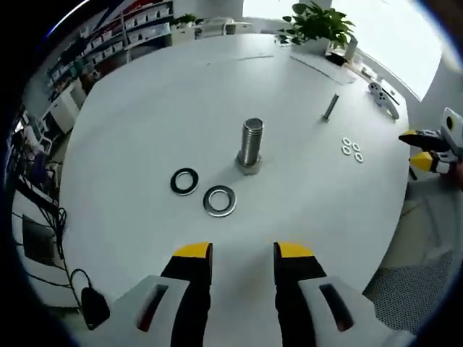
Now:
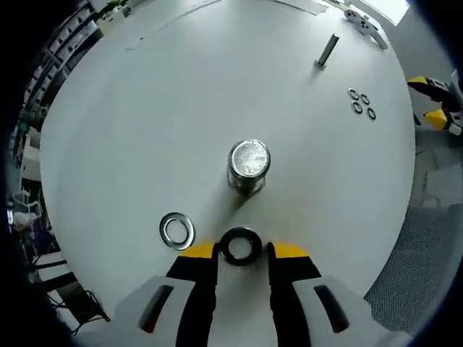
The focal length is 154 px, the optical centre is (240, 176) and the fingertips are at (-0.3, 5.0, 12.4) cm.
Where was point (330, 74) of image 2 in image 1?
[332, 126]
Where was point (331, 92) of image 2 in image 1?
[329, 137]
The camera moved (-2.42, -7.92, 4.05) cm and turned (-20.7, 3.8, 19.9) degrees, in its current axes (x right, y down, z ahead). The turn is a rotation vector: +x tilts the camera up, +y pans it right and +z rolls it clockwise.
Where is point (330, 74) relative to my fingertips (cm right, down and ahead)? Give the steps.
In image 1: (332, 126)
Lens distortion: too large to triangulate
Depth ~ 15.1 cm
Right of the camera ~ 12.3 cm
Down from the camera ~ -14.0 cm
From the fingertips = (right, down, depth) - fingertips = (12.3, -14.0, 15.1) - (-0.3, 5.0, 12.4) = (12.6, -19.0, 2.7) cm
Between the fingers? no
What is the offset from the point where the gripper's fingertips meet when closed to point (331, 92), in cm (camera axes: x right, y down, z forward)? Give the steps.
In image 1: (329, 137)
Lens distortion: too large to triangulate
Depth ~ 14.7 cm
Right of the camera ~ 11.4 cm
Down from the camera ~ -10.5 cm
From the fingertips = (right, down, depth) - fingertips = (11.4, -10.5, 14.7) - (-0.3, 5.0, 12.4) = (11.7, -15.5, 2.3) cm
Between the fingers? no
